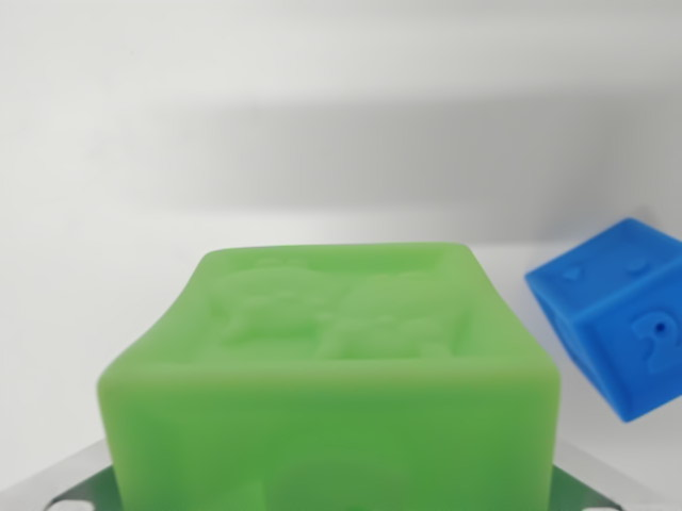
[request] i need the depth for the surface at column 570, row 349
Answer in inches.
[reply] 9.6
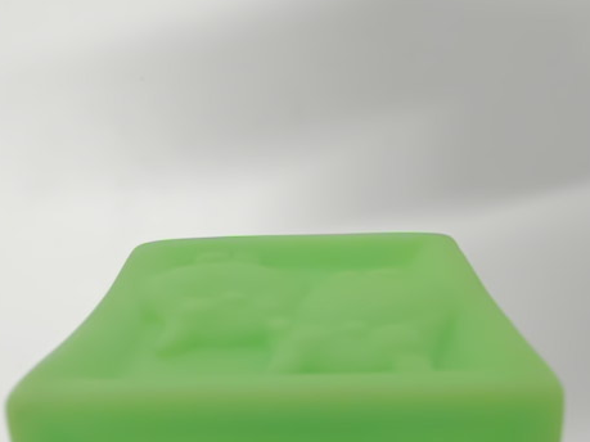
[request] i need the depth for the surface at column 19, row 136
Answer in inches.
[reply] 9.4
